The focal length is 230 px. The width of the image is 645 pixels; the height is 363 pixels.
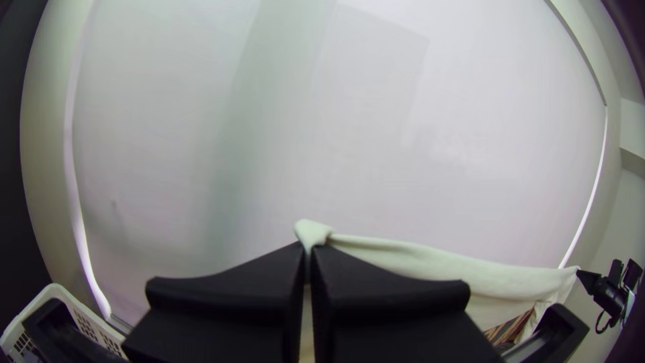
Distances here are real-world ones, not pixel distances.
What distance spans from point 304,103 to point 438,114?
0.249 meters

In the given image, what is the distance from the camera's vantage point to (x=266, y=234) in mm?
444

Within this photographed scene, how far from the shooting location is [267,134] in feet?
1.262

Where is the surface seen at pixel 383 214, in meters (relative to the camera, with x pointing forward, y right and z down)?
(0.429, 0.149, 0.056)

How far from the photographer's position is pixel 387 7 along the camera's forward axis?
30.4 cm

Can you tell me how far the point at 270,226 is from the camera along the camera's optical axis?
438 mm

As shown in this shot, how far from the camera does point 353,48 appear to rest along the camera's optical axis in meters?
0.335

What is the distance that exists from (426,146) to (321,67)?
9.29 inches

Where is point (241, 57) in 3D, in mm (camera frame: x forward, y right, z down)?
(343, -111, -220)

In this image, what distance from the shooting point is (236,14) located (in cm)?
31.5

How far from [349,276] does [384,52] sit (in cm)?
39.5

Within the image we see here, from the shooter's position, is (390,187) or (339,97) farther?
(390,187)

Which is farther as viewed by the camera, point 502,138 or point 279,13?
point 502,138

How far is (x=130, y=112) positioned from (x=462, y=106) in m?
0.672

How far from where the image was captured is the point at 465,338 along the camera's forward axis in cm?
3.1

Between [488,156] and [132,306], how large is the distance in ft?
3.641

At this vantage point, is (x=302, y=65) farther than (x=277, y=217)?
No

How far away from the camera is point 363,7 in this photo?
30.7 cm

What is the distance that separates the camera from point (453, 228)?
43.7 cm

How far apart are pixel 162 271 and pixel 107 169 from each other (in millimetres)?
293

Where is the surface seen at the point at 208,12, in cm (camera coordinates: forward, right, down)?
(31.0, -18.0, -32.0)
